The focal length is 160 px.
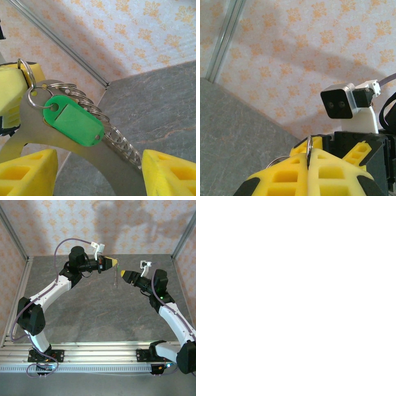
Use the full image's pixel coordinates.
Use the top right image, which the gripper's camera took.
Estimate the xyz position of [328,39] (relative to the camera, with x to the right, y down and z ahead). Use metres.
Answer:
(0.114, -0.214, 0.584)

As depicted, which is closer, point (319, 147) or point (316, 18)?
point (319, 147)

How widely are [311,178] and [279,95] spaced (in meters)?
0.653

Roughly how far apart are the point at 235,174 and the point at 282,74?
39.8 centimetres

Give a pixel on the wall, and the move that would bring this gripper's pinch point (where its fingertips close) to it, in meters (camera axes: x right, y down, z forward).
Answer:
[300, 49], offset (0.005, -0.224, 0.529)

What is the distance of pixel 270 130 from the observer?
658 mm

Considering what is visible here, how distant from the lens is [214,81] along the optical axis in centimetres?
75.4

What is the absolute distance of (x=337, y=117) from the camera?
0.678 ft

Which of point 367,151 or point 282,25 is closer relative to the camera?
point 367,151

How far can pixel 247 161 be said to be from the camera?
492 mm

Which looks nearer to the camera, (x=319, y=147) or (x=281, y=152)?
(x=319, y=147)

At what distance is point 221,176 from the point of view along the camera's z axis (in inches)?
16.56

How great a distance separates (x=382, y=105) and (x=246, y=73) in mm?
581

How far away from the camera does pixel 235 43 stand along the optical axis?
26.82 inches

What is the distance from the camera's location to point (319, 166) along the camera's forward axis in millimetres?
71

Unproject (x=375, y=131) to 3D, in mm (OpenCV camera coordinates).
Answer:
(95, 41, 190)

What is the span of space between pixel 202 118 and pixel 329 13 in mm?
556

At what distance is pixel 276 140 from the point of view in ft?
2.052

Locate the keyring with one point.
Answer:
(308, 147)
